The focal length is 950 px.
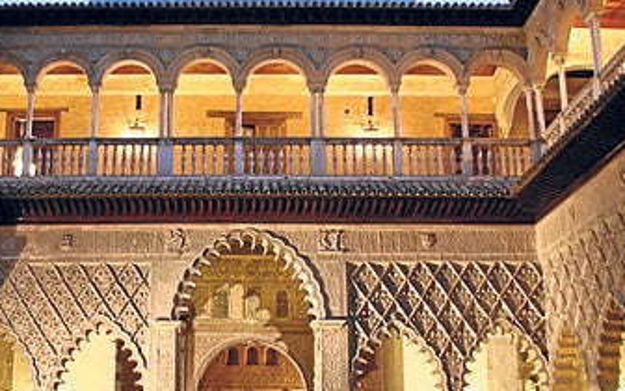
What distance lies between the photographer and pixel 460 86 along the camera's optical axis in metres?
14.2

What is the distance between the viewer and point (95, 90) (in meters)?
13.8

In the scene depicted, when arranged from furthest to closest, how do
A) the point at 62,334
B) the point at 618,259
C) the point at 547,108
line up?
the point at 547,108, the point at 62,334, the point at 618,259

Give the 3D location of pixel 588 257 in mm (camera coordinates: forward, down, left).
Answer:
(11612, 745, -3283)

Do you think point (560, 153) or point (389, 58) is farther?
point (389, 58)

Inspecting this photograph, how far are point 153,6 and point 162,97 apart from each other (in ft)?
4.32

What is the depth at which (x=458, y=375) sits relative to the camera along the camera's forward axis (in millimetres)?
13049

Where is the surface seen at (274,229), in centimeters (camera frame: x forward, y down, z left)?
(1329, 48, 54)

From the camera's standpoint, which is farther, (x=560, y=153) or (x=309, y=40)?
(x=309, y=40)

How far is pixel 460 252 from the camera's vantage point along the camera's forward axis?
13481mm

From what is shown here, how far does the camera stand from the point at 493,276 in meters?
13.4

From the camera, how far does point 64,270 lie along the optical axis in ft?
42.9

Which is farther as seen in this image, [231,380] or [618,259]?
[231,380]

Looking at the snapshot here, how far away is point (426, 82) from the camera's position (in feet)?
52.5

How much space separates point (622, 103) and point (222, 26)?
21.1ft

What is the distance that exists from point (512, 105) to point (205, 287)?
5.76 metres

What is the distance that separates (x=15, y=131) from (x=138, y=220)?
157 inches

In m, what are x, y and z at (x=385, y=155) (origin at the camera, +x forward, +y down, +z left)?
(13.77, -0.57, -1.04)

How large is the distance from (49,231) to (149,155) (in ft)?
5.90

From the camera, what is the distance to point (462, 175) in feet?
44.6

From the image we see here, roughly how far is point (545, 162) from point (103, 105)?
25.3ft

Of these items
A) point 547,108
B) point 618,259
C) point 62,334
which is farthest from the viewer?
point 547,108

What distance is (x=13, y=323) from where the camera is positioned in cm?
1290
